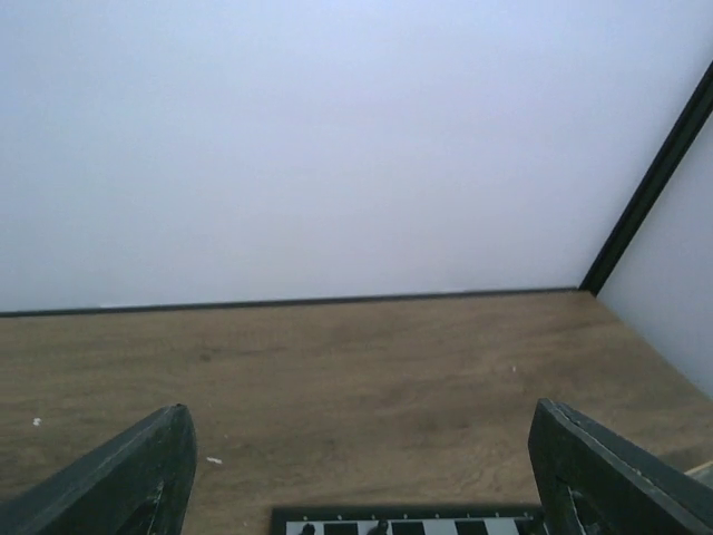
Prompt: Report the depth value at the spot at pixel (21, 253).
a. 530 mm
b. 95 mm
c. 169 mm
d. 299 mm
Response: a

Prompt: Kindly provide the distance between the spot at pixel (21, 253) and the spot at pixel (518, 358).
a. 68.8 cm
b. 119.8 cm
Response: a

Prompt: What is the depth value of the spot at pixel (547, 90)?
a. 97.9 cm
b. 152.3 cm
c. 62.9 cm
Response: c

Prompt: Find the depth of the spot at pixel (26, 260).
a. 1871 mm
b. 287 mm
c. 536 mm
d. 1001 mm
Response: c

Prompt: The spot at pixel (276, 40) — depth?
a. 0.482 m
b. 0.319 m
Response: a

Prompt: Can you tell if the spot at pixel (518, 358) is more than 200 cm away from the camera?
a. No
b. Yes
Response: a

